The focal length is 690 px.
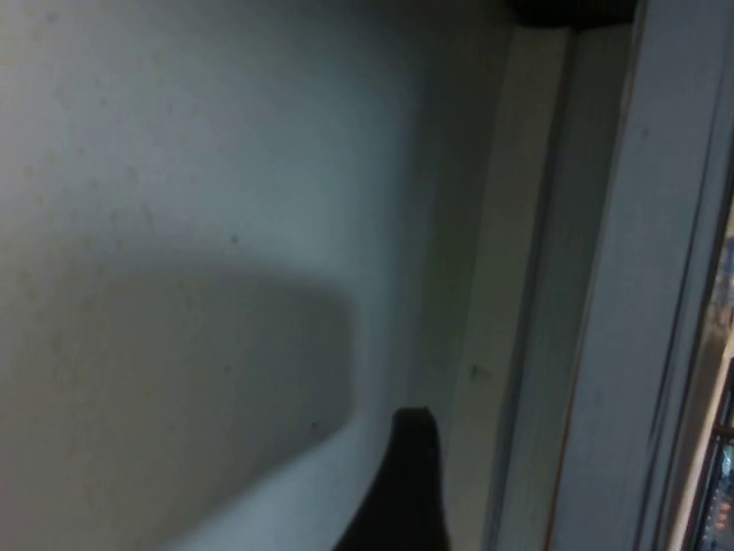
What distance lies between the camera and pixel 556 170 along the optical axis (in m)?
0.170

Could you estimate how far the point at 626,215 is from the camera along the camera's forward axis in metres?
0.108

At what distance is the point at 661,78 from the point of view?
10.4 cm
